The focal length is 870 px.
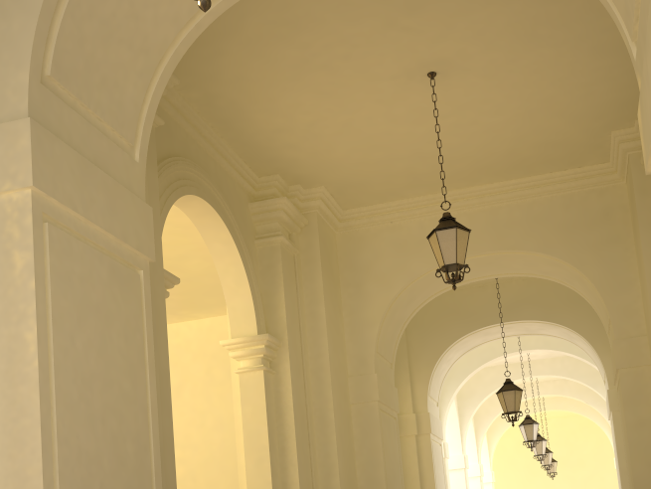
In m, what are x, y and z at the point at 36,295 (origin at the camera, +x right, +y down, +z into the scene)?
(-1.66, 0.31, 5.20)

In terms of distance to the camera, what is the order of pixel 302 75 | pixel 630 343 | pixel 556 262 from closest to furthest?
pixel 302 75
pixel 630 343
pixel 556 262

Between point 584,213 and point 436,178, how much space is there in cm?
226

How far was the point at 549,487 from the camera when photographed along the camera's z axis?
121ft

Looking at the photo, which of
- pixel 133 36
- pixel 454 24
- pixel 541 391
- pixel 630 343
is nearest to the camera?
pixel 133 36

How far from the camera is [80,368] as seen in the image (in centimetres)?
545

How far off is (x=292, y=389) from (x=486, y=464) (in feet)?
75.2

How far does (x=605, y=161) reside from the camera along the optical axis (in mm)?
12967

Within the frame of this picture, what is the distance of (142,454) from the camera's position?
5.94 m

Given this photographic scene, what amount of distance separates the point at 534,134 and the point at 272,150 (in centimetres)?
348

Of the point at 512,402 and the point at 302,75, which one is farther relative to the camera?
the point at 512,402

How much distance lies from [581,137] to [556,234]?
1.56 meters

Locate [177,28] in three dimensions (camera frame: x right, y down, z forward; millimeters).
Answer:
(-1061, -1524, 6923)

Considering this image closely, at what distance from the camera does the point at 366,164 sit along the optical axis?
41.2 feet

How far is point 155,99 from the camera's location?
7015mm

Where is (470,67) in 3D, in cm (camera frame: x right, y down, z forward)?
(165, -196, 1039)

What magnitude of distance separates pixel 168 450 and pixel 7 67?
12.1 ft

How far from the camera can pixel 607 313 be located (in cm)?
1268

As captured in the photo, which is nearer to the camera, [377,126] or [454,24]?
[454,24]

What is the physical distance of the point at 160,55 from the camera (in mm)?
6913

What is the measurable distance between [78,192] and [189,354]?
45.2 feet

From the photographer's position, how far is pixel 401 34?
973 centimetres

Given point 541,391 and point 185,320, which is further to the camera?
point 541,391
